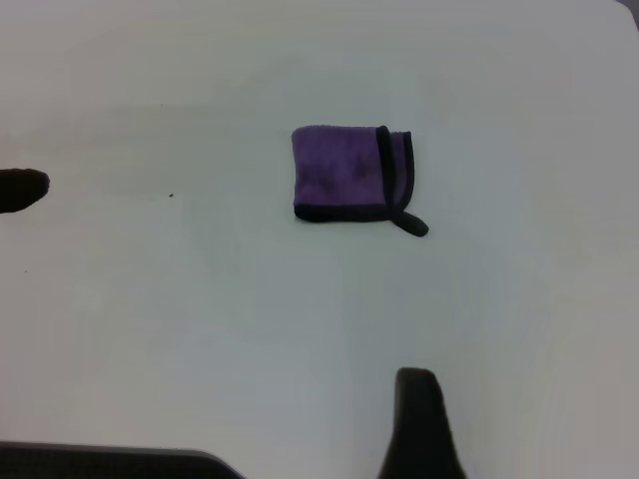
[request] Along the viewing direction, how far away is the spot at x=20, y=190, in cm? A rough figure will do. Return JSON.
[reply] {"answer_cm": 60}
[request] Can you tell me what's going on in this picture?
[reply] A folded purple cloth with black edging and a small loop lies on a plain white surface. Dark parts, probably from a gripper, poke in at the left and bottom. The rest of the surface is mostly bare apart from a tiny dark speck or two.
[request] does the surface at x=490, y=461 sit further than 20 centimeters away from the lens
Return JSON.
[reply] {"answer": true}
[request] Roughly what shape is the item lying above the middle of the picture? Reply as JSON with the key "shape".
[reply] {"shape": "rectangle"}
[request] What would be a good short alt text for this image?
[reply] Folded purple cloth on a white surface
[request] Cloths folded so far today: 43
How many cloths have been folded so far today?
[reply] So far today, 43 cloths have been folded.
[request] Tell me the distance from the camera to the rag at x=349, y=172. Answer in cm. A rough figure will do. Return JSON.
[reply] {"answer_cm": 60}
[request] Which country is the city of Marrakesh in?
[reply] Morocco
